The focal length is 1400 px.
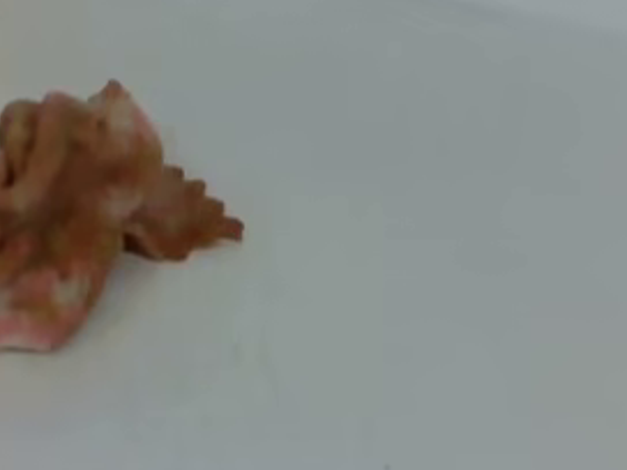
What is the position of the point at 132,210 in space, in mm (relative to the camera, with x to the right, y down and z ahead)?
(-52, -7, 399)

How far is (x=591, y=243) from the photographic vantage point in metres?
0.47

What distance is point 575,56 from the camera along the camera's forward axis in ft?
1.96

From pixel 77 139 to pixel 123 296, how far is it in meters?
0.05

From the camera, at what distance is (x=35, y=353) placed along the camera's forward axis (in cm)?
36.6

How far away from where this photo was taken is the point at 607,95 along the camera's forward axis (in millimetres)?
573

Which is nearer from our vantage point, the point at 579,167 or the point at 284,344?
the point at 284,344

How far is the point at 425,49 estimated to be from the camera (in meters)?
0.57

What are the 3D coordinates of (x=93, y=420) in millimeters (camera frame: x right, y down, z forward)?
(-56, 47, 350)

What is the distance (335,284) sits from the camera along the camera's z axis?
0.42 m

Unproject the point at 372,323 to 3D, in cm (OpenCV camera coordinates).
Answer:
(1.7, 2.6, 41.0)

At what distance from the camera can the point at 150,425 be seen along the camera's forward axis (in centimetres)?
35.4

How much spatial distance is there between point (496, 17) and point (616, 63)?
2.14 inches

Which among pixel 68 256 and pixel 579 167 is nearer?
pixel 68 256

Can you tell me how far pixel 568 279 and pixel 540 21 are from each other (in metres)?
0.20

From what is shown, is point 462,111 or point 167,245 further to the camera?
point 462,111

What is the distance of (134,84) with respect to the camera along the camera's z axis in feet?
1.64

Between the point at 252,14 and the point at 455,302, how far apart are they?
7.41 inches

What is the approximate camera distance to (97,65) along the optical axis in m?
0.51

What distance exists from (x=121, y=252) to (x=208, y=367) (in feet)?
0.14

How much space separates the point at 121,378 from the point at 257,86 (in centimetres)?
18.0
